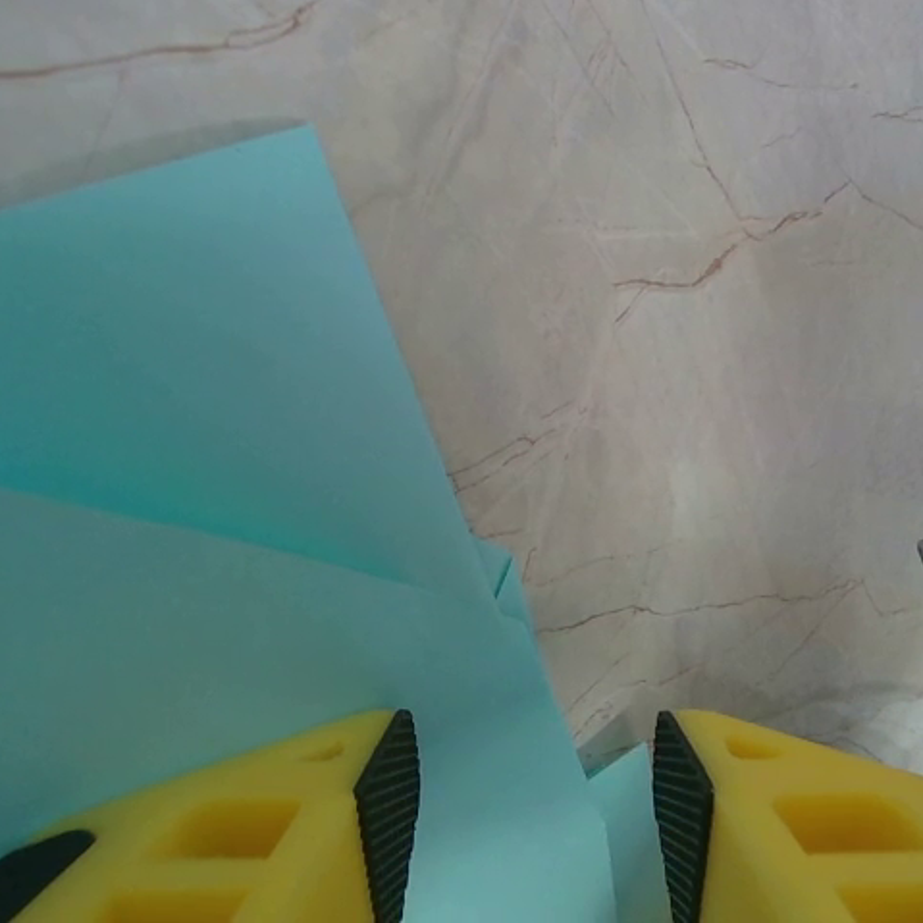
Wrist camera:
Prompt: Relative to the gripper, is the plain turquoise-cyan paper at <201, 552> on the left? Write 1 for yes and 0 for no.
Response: 1

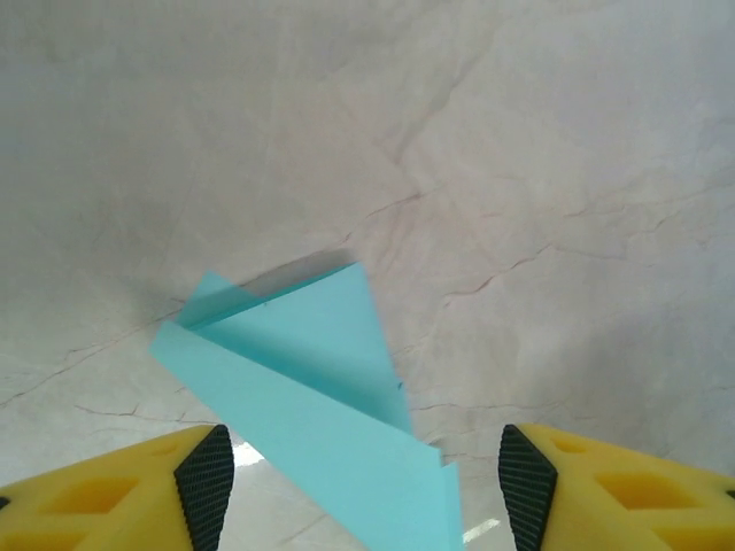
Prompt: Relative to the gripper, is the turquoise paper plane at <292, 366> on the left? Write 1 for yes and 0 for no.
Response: 1

